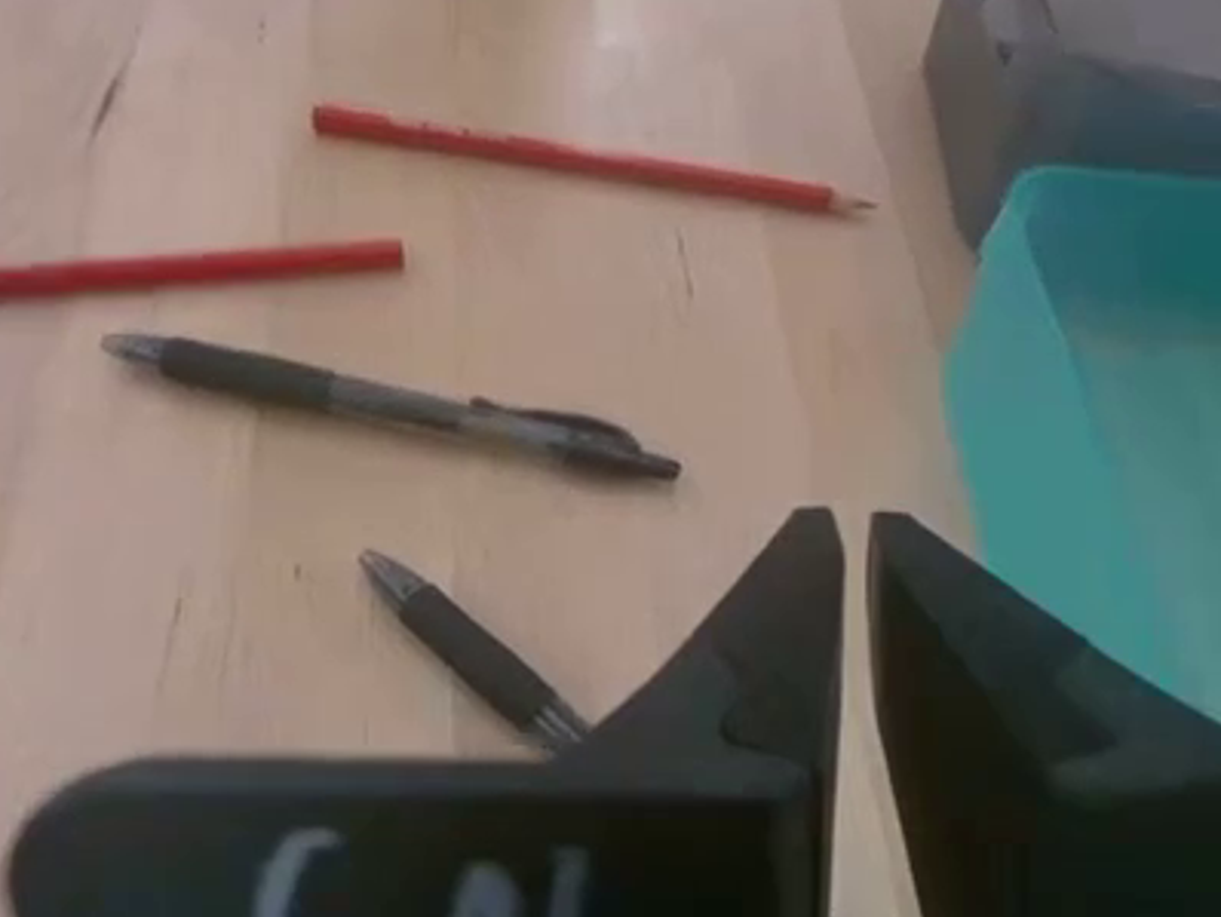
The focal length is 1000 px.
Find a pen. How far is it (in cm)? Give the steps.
Position in the image: (575, 440)
Opposite edges: (103, 340), (676, 462)
Span in the image = sqrt((676 - 103)^2 + (462 - 340)^2) = 586 px
Physical span: about 14.4 cm
Depth = focal length * physical span / span in the image = 1000 * 14.4 / 586 = 24.6 cm
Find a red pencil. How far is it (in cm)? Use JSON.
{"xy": [335, 121], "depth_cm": 29.6}
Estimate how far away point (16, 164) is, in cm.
26.8
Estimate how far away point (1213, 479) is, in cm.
30.2
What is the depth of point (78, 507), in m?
0.224
